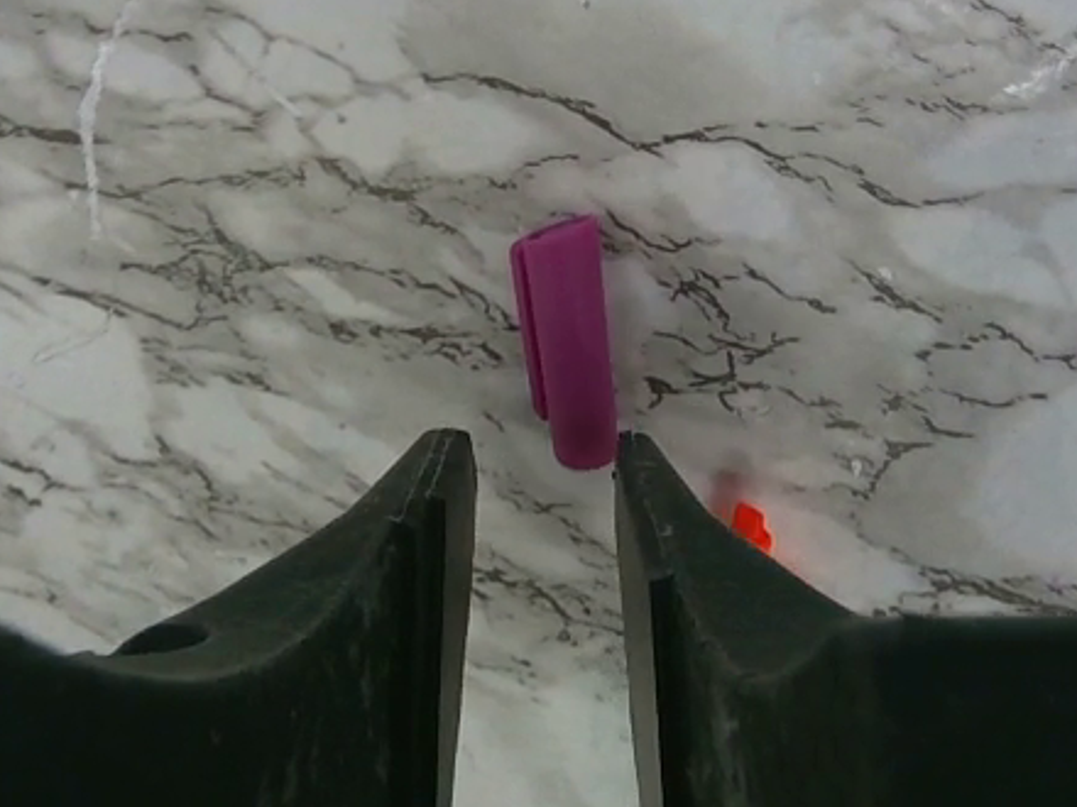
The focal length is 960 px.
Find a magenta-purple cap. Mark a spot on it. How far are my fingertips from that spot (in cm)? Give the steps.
Where the fingertips would meet: at (540, 455), depth ≈ 14.9 cm
Magenta-purple cap: at (564, 341), depth ≈ 15.1 cm
Forward = object depth - fingertip depth = 15.1 - 14.9 = 0.2 cm
Right of the fingertips ≈ 0.4 cm
Down from the fingertips ≈ -1.8 cm
Distance = √(forward² + right² + down²) = √(0.2² + 0.4² + (-1.8)²) = 1.9 cm
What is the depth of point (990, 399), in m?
0.16
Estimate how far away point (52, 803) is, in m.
0.04
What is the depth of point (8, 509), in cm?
18.6
